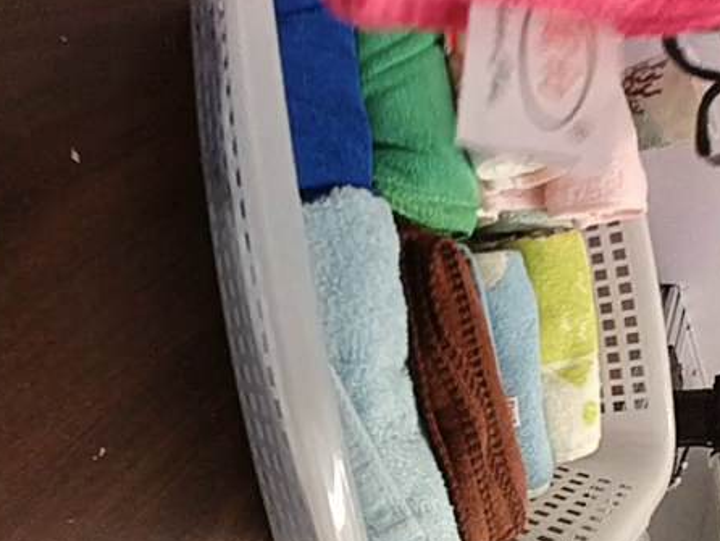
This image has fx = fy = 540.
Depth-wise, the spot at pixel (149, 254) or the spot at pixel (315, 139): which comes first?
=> The spot at pixel (315, 139).
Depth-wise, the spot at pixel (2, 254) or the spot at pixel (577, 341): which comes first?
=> The spot at pixel (2, 254).
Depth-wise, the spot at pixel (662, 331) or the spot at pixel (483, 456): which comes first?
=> The spot at pixel (483, 456).
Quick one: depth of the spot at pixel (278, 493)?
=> 18.6 centimetres.
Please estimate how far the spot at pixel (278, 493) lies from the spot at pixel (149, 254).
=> 10.5 centimetres.
